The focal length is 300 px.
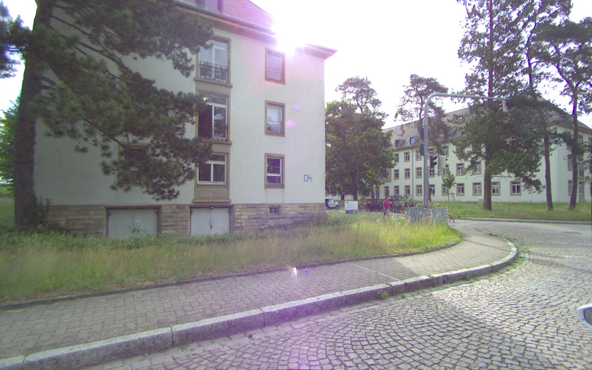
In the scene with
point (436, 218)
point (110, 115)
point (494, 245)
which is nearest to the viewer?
point (110, 115)

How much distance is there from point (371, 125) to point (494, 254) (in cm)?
2975

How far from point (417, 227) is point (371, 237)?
127 inches

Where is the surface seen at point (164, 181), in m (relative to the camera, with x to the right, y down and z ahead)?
(-4.55, -0.20, 10.30)

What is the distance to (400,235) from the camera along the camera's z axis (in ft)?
28.5

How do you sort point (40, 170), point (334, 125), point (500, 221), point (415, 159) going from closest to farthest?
point (40, 170), point (500, 221), point (334, 125), point (415, 159)

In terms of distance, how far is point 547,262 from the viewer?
720 cm

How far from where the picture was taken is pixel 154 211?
17.2 metres

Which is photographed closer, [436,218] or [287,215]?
[436,218]

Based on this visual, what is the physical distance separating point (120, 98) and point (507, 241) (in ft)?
41.6

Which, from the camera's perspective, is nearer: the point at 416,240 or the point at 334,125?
the point at 416,240

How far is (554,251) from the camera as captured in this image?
8.99 meters

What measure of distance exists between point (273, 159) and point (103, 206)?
39.3ft

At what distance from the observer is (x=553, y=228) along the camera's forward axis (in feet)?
46.6

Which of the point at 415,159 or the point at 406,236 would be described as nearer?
the point at 406,236

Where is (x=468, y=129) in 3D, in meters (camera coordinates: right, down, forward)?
(14.63, -4.78, 26.11)

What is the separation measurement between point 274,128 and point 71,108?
59.2 feet

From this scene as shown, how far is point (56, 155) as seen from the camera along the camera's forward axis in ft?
48.3

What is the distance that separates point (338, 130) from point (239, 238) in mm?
29767

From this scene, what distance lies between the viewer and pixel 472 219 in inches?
768

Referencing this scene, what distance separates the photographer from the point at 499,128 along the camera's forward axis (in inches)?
972

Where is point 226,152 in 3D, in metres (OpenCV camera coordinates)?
(-4.50, -2.07, 18.95)

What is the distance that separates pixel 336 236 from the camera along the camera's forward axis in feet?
27.4
